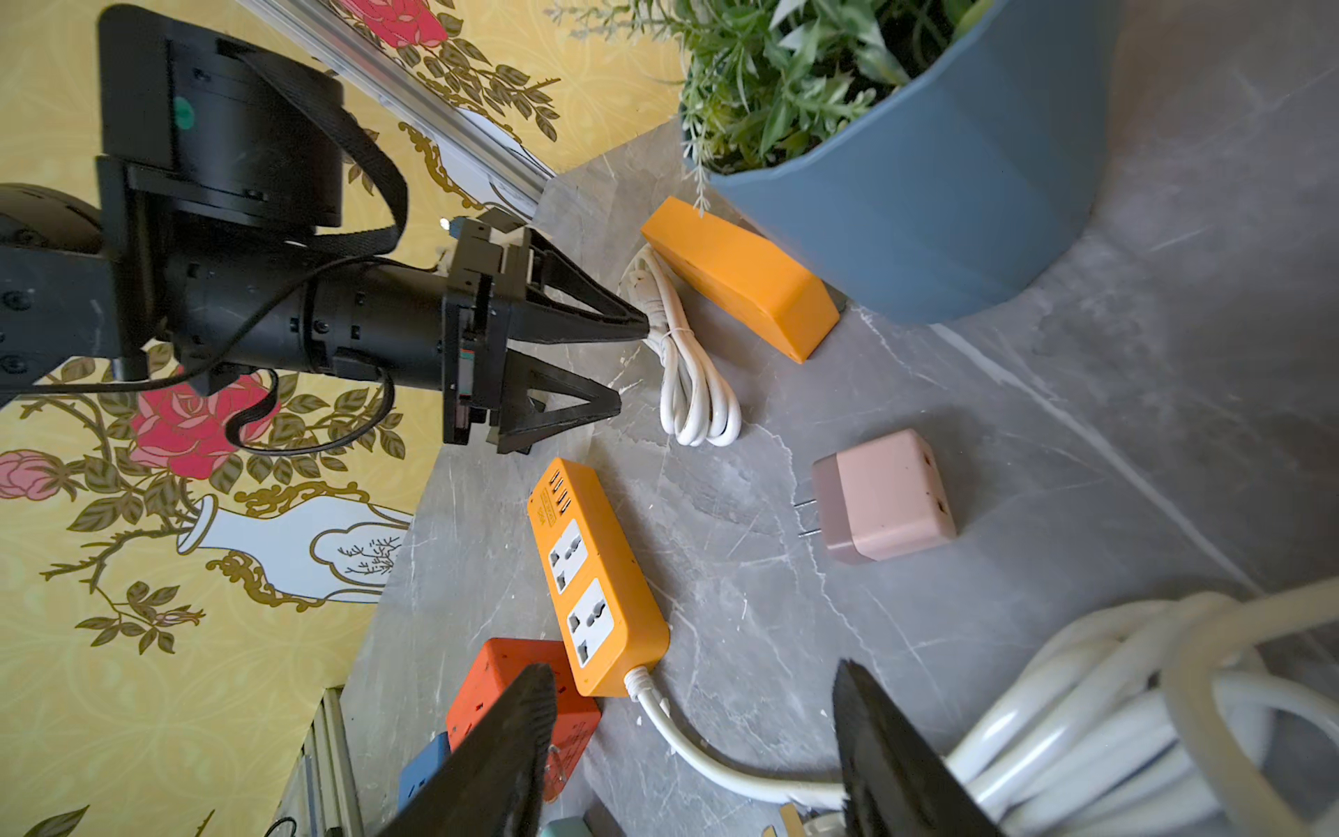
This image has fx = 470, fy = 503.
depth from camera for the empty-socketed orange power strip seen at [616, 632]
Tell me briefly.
Estimated at 25.2 cm.
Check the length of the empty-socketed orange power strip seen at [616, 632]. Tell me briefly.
14.8 cm, roughly.
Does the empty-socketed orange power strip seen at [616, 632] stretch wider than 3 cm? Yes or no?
yes
